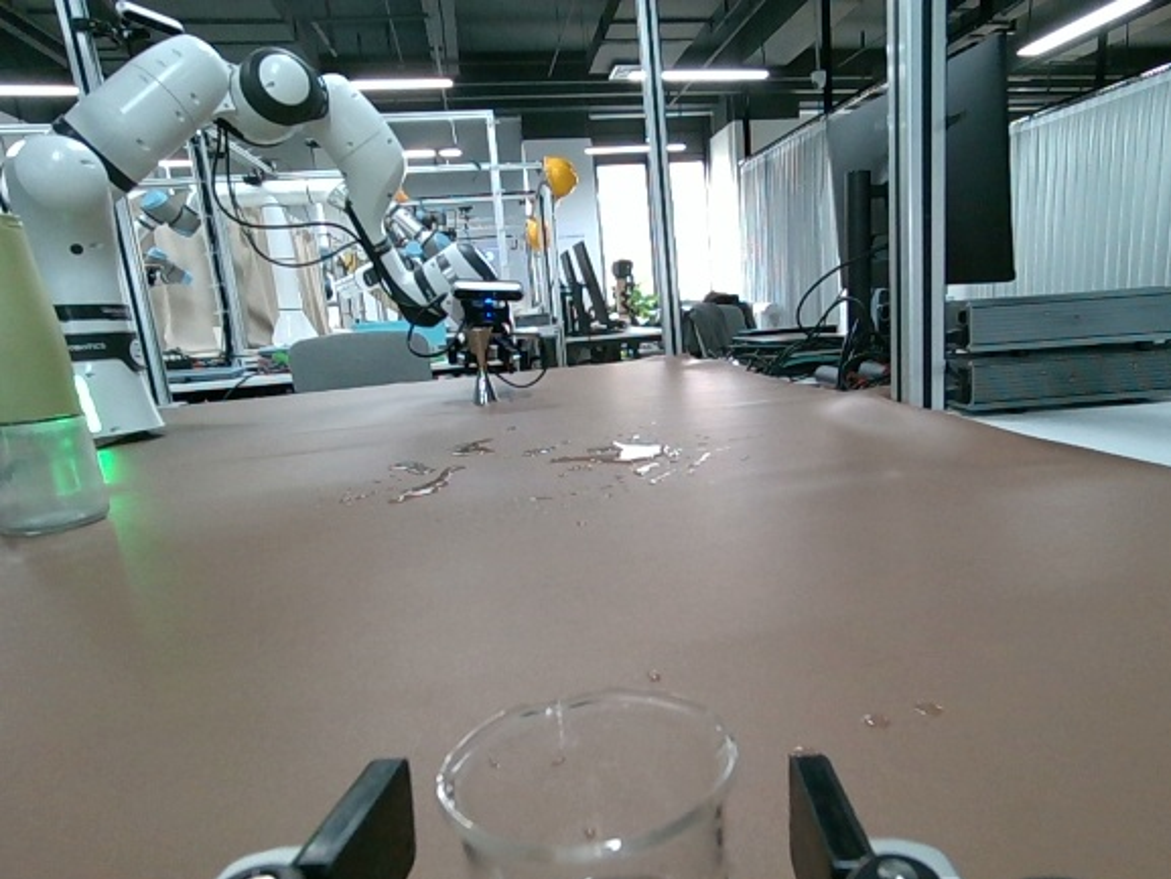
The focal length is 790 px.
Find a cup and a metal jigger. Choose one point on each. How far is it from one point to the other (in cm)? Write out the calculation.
Cup: pixel (579, 800), depth ≈ 20.8 cm
Metal jigger: pixel (479, 335), depth ≈ 118.1 cm
Gap across the image ≈ 39.7 cm
Depth gap = 118.1 − 20.8 = 97.3 cm
Distance = √(gap across the image² + depth gap²) = √(39.7² + 97.3²) = 105.1 cm
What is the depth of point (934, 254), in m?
0.742
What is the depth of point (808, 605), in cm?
34.4
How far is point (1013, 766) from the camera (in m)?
0.220
